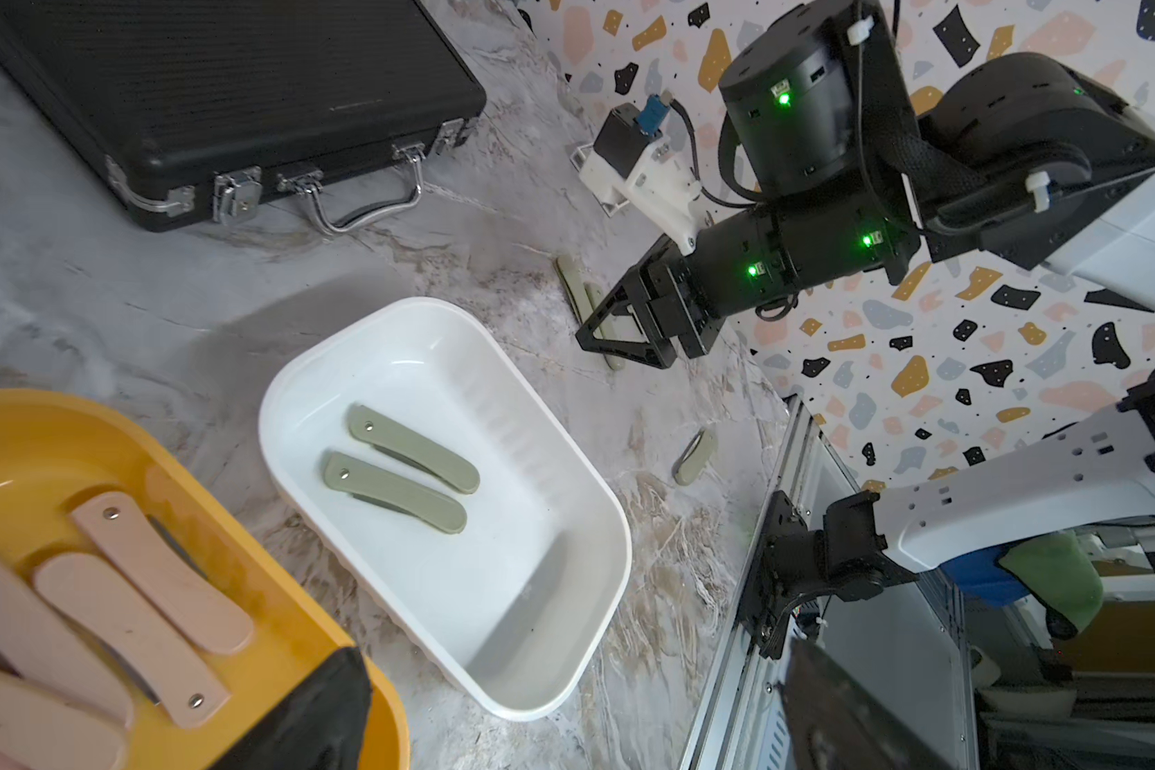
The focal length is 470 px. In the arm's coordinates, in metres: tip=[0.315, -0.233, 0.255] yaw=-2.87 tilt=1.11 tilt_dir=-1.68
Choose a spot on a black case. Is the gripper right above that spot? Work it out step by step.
Black case: at (193, 75)
Spot straight below the gripper: (324, 676)
Gap right in the picture ≈ -0.153 m
Gap up in the picture ≈ 0.286 m
Picture right, in the arm's axes = (cos(yaw), sin(yaw)) = (cos(-2.87), sin(-2.87)) = (-0.963, -0.268)
Picture up, in the arm's axes = (-sin(yaw), cos(yaw)) = (0.268, -0.963)
Move = gap right × picture right + gap up × picture up = -0.153 × (-0.963, -0.268) + 0.286 × (0.268, -0.963) = (0.224, -0.234) m
New position = tip + move = (0.315, -0.233) + (0.224, -0.234) = (0.539, -0.467) m
Length of the move = √(0.224² + (-0.234)²) = 0.324 m
Lined up (within 0.02 m)? 0.324 ≥ 0.02, so no
